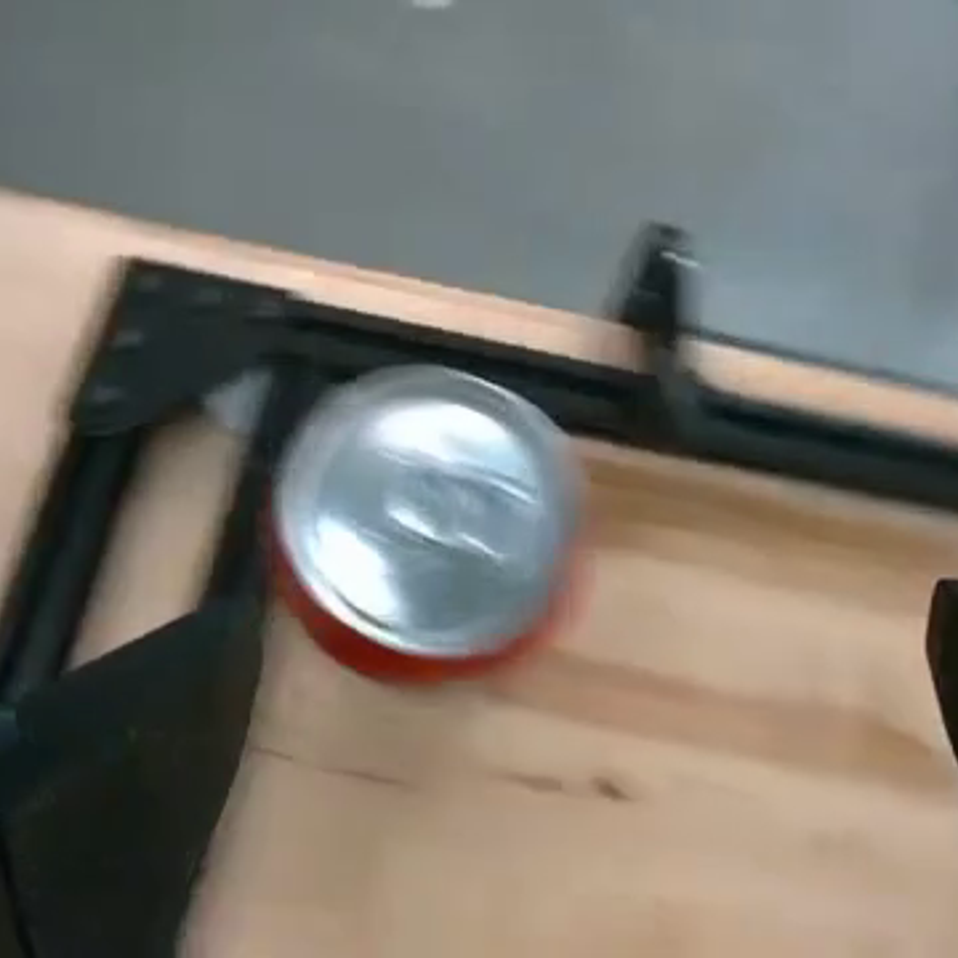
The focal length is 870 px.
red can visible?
yes
